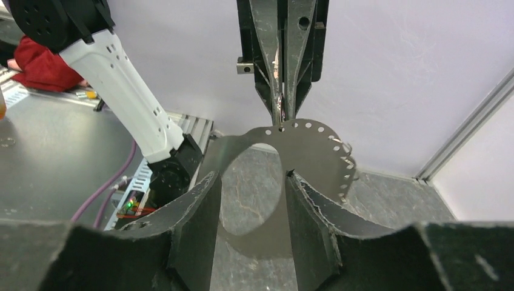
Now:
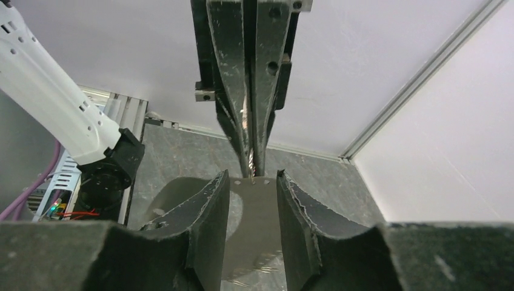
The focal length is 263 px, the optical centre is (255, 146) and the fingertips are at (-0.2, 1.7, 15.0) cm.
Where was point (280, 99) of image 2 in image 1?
[317, 68]
